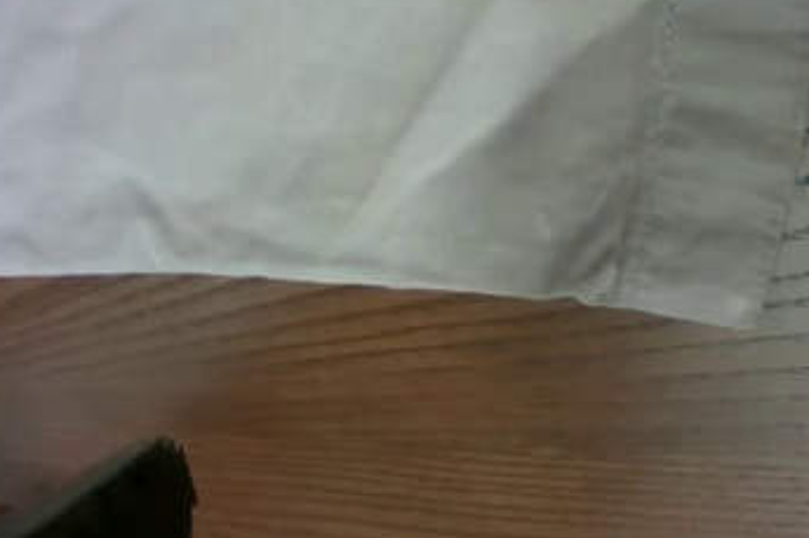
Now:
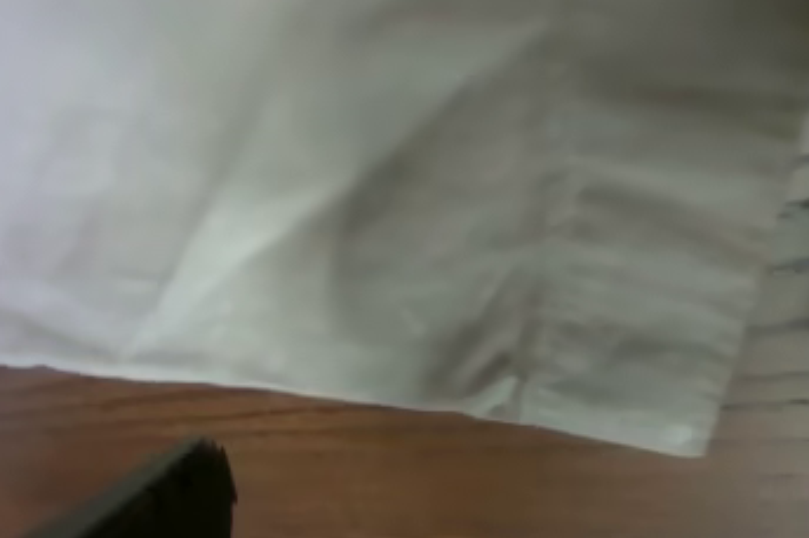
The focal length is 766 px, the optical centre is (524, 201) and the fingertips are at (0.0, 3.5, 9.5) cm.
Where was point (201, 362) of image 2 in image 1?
[380, 265]
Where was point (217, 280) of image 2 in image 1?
[402, 196]
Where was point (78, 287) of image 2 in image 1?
[295, 206]
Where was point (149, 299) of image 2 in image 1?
[347, 213]
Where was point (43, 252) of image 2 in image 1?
[271, 180]
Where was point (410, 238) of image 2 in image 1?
[548, 155]
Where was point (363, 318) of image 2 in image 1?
[507, 222]
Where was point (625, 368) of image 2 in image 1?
[698, 251]
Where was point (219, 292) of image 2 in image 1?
[402, 205]
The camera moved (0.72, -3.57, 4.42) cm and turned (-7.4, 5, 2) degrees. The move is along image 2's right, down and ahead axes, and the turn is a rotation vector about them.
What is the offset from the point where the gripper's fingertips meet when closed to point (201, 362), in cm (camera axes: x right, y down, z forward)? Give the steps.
Same point in image 1: (380, 265)
Lens distortion: small
Corrected for the turn = (380, 265) rotated by (7.4, -5, -2) degrees = (311, 172)
Disparity in y = 172 - 362 = -190 px
Pixels from centre = 172 - 201 = -29 px
Depth = (focal length * move down - pixels from centre * move ahead) / disparity = (766 * (-3.57) - (-29) * 4.42) / (-190) = (-2734.62 - (-128.18)) / (-190) = -2606.44 / (-190) = 13.7 cm
Right of the camera = (x - centre x) * depth / focal length = (201 - 524) * 13.7 / 766 = -5.8 cm
Down from the camera = (y - centre y) * depth / focal length = (362 - 201) * 13.7 / 766 = 2.9 cm
From the fingertips = (right, down, depth) - fingertips = (-5.8, 2.9, 13.7) - (0.0, 3.5, 9.5) = (-5.8, -0.6, 4.2) cm
If I closed now, would that point be between the fingertips? no
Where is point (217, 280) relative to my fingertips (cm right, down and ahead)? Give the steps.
Same point in image 1: (402, 196)
Lens distortion: small
Corrected for the turn = (402, 196) rotated by (7.4, -5, -2) degrees = (329, 101)
Disparity in y = 101 - 280 = -179 px
Pixels from centre = 101 - 201 = -100 px
Depth = (focal length * move down - pixels from centre * move ahead) / disparity = (766 * (-3.57) - (-100) * 4.42) / (-179) = (-2734.62 - (-442)) / (-179) = -2292.62 / (-179) = 12.8 cm
Right of the camera = (x - centre x) * depth / focal length = (217 - 524) * 12.8 / 766 = -5.1 cm
Down from the camera = (y - centre y) * depth / focal length = (280 - 201) * 12.8 / 766 = 1.3 cm
From the fingertips = (right, down, depth) - fingertips = (-5.1, 1.3, 12.8) - (0.0, 3.5, 9.5) = (-5.1, -2.2, 3.3) cm
If I closed now, would that point be between the fingertips? no
